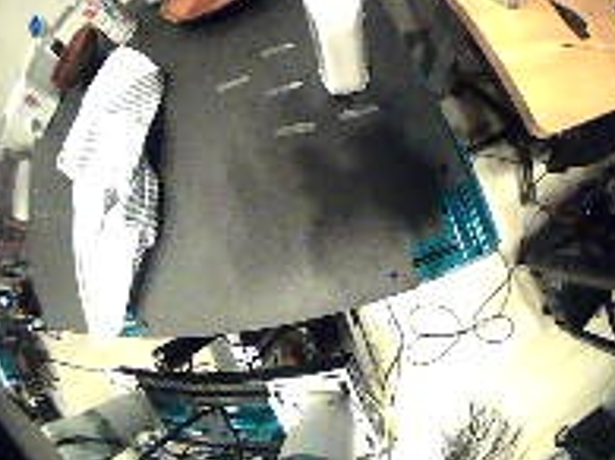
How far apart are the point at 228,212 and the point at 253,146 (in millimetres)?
87

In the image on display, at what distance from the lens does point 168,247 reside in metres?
0.317

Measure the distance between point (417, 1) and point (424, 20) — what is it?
141mm

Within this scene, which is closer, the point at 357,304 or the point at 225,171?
the point at 357,304

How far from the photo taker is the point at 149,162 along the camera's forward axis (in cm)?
33.0

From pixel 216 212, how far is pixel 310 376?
0.894 ft

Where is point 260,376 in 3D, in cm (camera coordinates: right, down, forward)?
(-8.9, 25.1, 38.5)

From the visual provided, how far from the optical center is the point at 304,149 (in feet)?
0.883

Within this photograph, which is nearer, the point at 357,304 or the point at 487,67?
the point at 357,304

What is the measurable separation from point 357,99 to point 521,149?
111.4 centimetres

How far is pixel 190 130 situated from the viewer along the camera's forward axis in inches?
12.31

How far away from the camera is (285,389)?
1.164 feet

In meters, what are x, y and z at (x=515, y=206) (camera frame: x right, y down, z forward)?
(1.002, -0.073, 0.870)

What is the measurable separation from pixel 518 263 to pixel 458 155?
3.588 feet

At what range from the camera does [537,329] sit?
0.873 meters

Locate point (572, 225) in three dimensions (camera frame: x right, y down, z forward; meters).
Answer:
(1.149, 0.049, 0.637)

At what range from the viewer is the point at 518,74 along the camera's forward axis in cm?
20.4

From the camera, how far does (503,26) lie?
0.203 meters

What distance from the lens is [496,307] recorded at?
3.042ft

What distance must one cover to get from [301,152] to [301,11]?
0.247m

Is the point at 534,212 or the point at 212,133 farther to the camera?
the point at 534,212

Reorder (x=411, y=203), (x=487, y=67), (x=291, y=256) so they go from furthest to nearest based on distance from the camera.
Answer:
(x=487, y=67) > (x=291, y=256) > (x=411, y=203)

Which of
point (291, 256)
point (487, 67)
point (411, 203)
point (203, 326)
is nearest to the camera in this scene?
point (411, 203)
